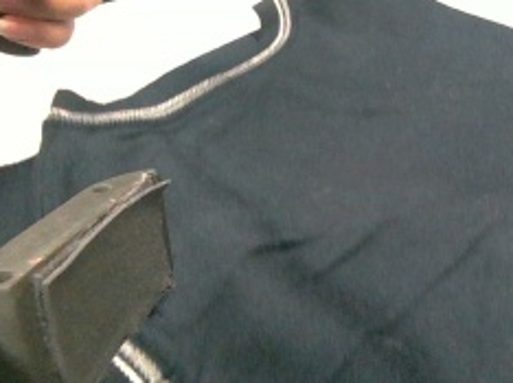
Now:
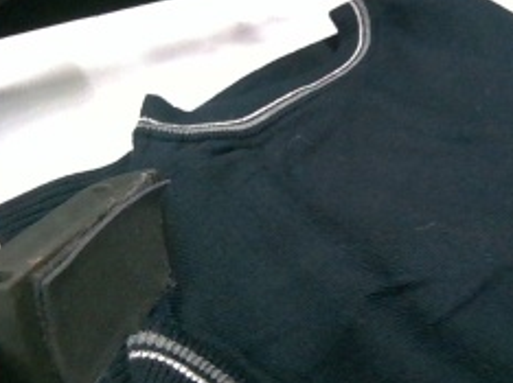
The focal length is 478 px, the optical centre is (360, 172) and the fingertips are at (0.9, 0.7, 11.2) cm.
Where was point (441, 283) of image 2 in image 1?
[327, 239]
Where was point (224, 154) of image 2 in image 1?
[134, 139]
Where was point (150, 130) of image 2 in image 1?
[59, 121]
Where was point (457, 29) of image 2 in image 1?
[374, 15]
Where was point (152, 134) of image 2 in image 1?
[61, 125]
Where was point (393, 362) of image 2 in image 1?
[267, 306]
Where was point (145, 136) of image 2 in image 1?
[54, 127]
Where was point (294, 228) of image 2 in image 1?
[192, 199]
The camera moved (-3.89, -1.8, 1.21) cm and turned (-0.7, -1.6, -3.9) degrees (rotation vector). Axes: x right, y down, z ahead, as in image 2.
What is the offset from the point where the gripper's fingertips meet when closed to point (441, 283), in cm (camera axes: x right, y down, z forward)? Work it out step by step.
In image 1: (327, 239)
Lens distortion: small
With the camera's turn undone = (327, 239) rotated by (0.7, 1.6, 3.9) degrees = (336, 231)
Parallax in x = 336 - 441 = -105 px
Pixels from centre = 336 - 360 = -24 px
Depth = (focal length * move right - pixels from centre * move ahead) / parallax = (478 * (-3.89) - (-24) * 1.21) / (-105) = (-1859.42 - (-29.04)) / (-105) = -1830.38 / (-105) = 17.4 cm
Right of the camera = (x - centre x) * depth / focal length = (441 - 360) * 17.4 / 478 = 2.9 cm
Down from the camera = (y - centre y) * depth / focal length = (283 - 172) * 17.4 / 478 = 4.0 cm
Offset = (right, down, depth) - fingertips = (2.9, 4.0, 17.4) - (0.9, 0.7, 11.2) = (2.0, 3.3, 6.2) cm
Between the fingers? no
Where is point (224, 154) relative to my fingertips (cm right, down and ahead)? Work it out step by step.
In image 1: (134, 139)
Lens distortion: small
With the camera's turn undone = (134, 139) rotated by (0.7, 1.6, 3.9) degrees = (153, 119)
Parallax in x = 153 - 224 = -71 px
Pixels from centre = 153 - 360 = -207 px
Depth = (focal length * move right - pixels from centre * move ahead) / parallax = (478 * (-3.89) - (-207) * 1.21) / (-71) = (-1859.42 - (-250.47)) / (-71) = -1608.95 / (-71) = 22.7 cm
Right of the camera = (x - centre x) * depth / focal length = (224 - 360) * 22.7 / 478 = -6.5 cm
Down from the camera = (y - centre y) * depth / focal length = (154 - 172) * 22.7 / 478 = -0.9 cm
Offset = (right, down, depth) - fingertips = (-6.5, -0.9, 22.7) - (0.9, 0.7, 11.2) = (-7.4, -1.6, 11.5) cm
Between the fingers? no
